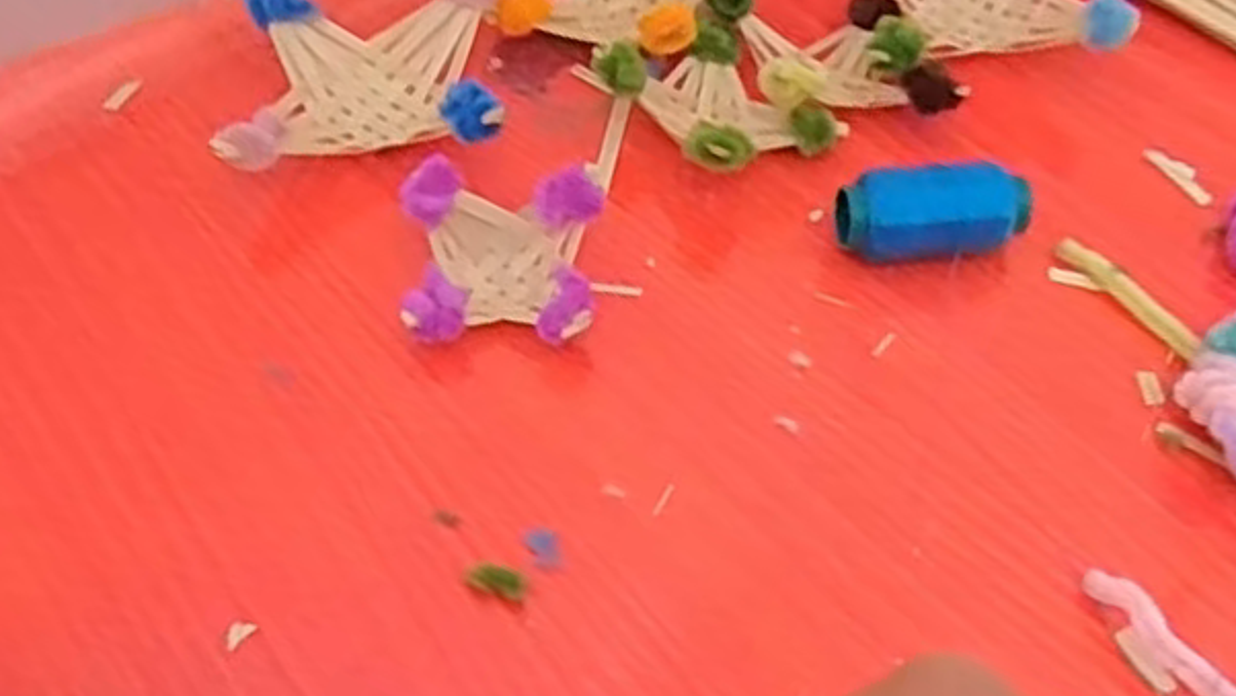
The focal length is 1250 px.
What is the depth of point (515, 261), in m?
0.34
